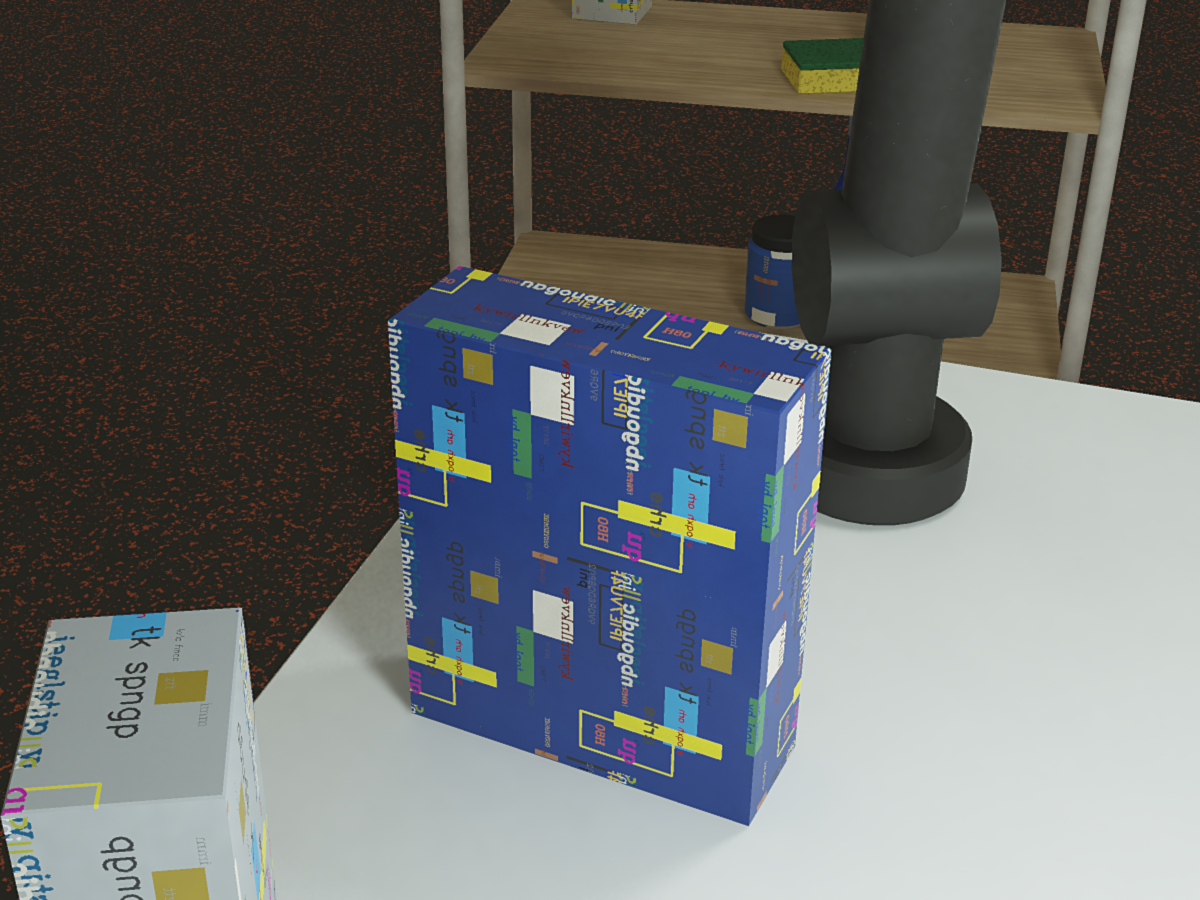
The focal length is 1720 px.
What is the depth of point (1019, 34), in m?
1.739
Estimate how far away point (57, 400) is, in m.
2.230
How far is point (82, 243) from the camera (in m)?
2.646
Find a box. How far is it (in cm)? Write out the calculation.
Location: (607, 532)
Edges: (400, 527), (811, 564)
Apparent size = √((811 - 400)² + (564 - 527)²) = 413 px
Physical size ≈ 17.0 cm
Depth = focal length · physical size / apparent size = 1720 · 17.0 / 413 = 70.8 cm
